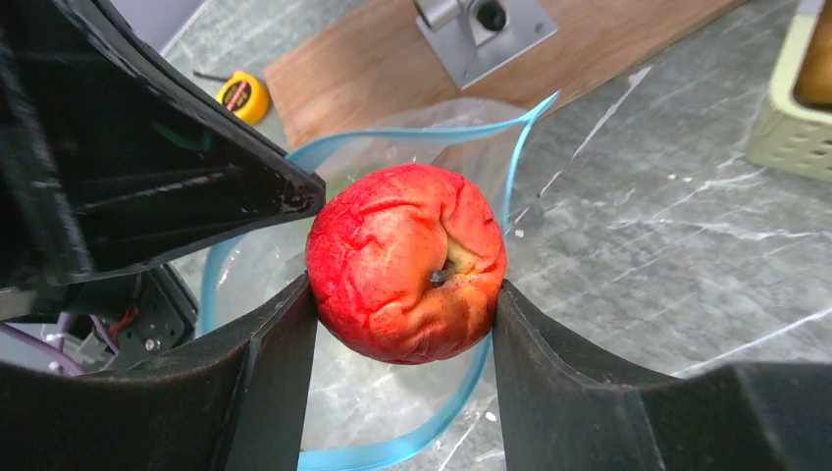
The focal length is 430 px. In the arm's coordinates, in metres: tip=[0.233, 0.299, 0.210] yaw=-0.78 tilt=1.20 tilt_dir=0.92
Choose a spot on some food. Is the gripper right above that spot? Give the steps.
Food: pixel (405, 249)
Spot straight below the gripper: (407, 287)
Error right in the image ≈ 0.012 m
Error up in the image ≈ 0.003 m
Image right, in the arm's axes = (cos(yaw), sin(yaw)) = (cos(-0.78), sin(-0.78)) = (0.711, -0.703)
Image up, in the arm's axes = (-sin(yaw), cos(yaw)) = (0.703, 0.711)
Move = error right * image right + error up * image up = 0.012 * (0.711, -0.703) + 0.003 * (0.703, 0.711) = (0.011, -0.006) m
Target = tip + move = (0.233, 0.299) + (0.011, -0.006) = (0.244, 0.293) m
Length of the move = sqrt(0.011^2 + (-0.006)^2) = 0.013 m
Lined up (within 0.02 m)? 0.013 < 0.02, so yes
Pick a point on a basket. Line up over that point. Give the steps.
Basket: pixel (790, 141)
Spot straight below the gripper: (407, 287)
Error right in the image ≈ 0.196 m
Error up in the image ≈ 0.108 m
Image right, in the arm's axes = (cos(yaw), sin(yaw)) = (cos(-0.78), sin(-0.78)) = (0.711, -0.703)
Image up, in the arm's axes = (-sin(yaw), cos(yaw)) = (0.703, 0.711)
Move = error right * image right + error up * image up = 0.196 * (0.711, -0.703) + 0.108 * (0.703, 0.711) = (0.215, -0.061) m
Target = tip + move = (0.233, 0.299) + (0.215, -0.061) = (0.448, 0.238) m
Length of the move = sqrt(0.215^2 + (-0.061)^2) = 0.223 m
Lined up before the move (within 0.02 m)? 0.223 >= 0.02, so no
